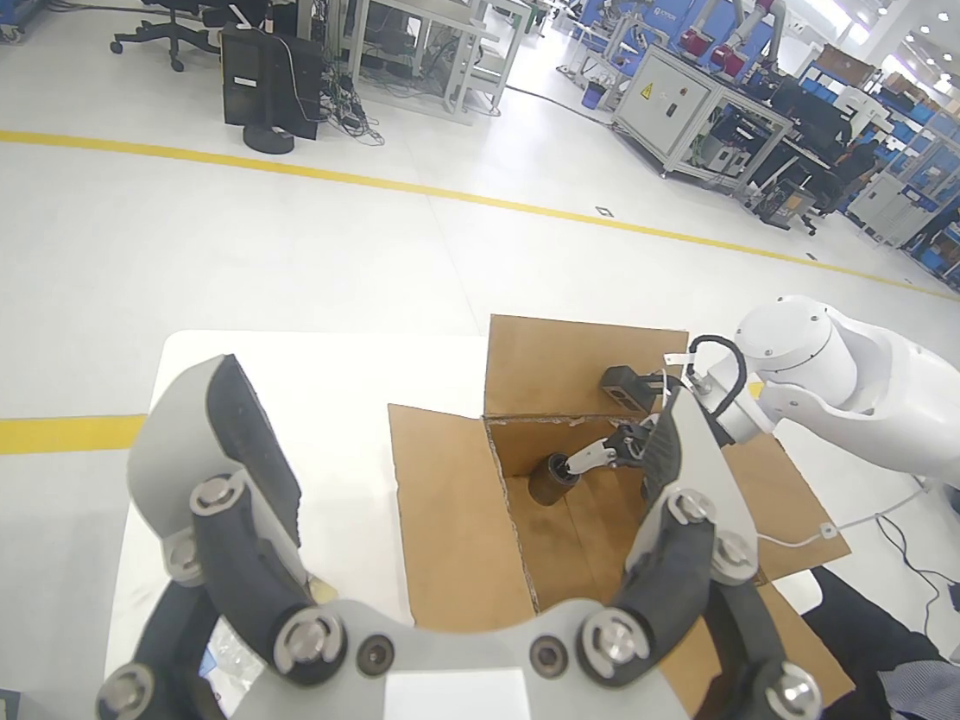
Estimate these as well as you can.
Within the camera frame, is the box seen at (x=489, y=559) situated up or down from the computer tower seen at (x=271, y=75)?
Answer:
Down
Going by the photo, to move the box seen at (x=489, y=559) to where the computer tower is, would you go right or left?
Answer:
Left
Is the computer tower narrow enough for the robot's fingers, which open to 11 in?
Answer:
No
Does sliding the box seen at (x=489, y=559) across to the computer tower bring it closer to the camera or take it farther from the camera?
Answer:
Farther
